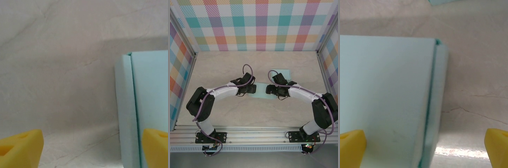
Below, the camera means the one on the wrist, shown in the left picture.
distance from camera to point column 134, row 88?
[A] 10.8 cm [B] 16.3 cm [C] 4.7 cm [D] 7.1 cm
[A] 10.8 cm

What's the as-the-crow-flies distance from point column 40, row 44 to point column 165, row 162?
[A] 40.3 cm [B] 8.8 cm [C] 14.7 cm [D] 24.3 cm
[C] 14.7 cm

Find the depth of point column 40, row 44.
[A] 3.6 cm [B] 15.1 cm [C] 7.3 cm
[B] 15.1 cm

